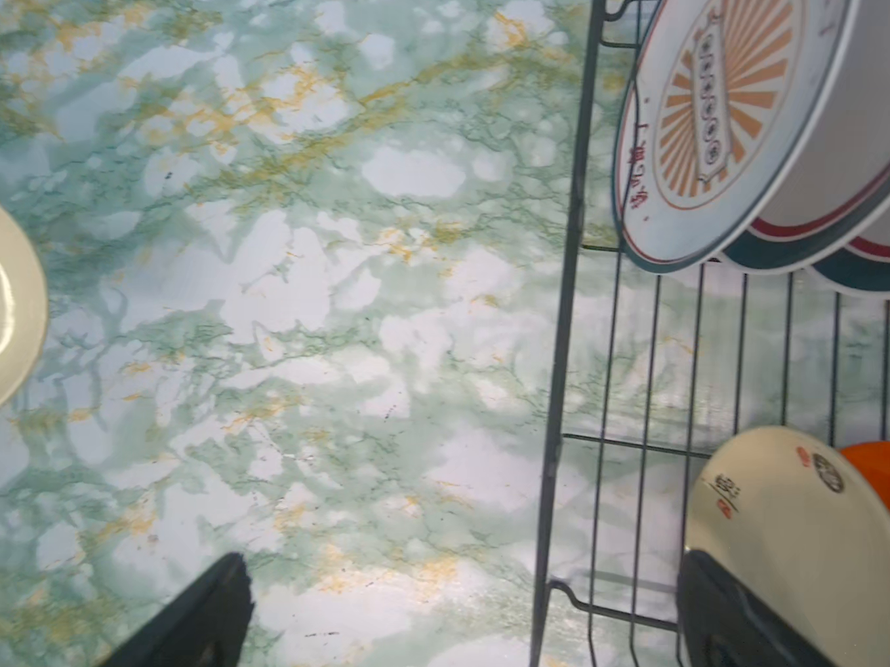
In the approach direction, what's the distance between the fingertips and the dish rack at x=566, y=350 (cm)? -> 21.5 cm.
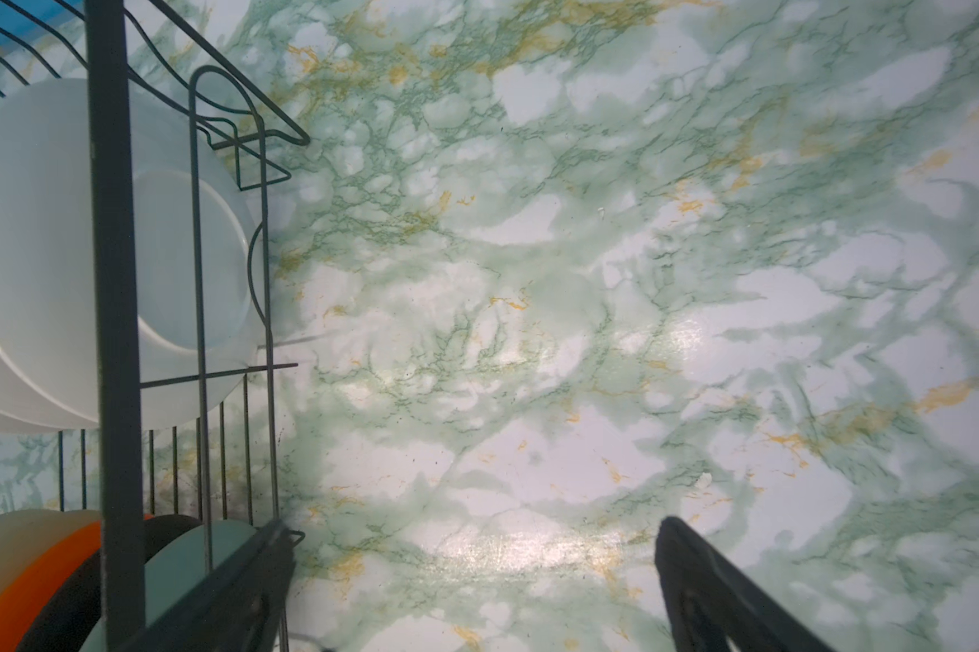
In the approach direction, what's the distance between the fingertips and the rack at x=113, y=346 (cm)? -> 5.0 cm.
